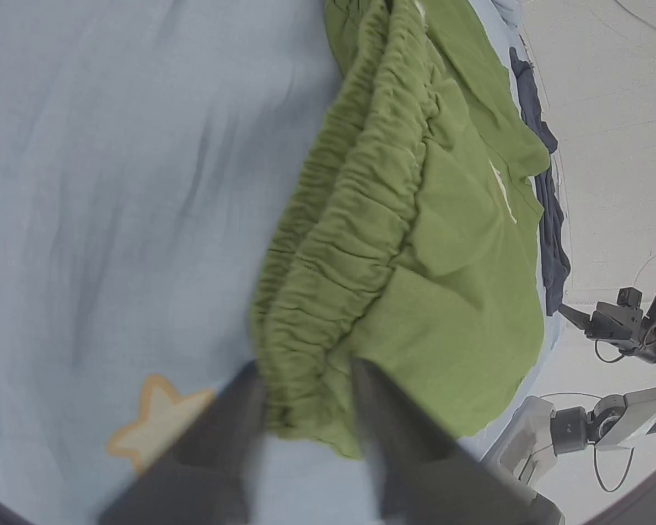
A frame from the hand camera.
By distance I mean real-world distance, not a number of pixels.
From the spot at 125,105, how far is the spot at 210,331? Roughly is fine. 71 millimetres
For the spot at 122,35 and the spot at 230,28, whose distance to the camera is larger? the spot at 230,28
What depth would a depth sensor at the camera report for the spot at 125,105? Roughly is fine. 61 millimetres
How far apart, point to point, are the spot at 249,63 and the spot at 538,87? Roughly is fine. 1232 millimetres
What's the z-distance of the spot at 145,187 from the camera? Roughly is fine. 68 millimetres
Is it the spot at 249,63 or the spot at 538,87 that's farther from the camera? the spot at 538,87
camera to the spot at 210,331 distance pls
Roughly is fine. 83 millimetres
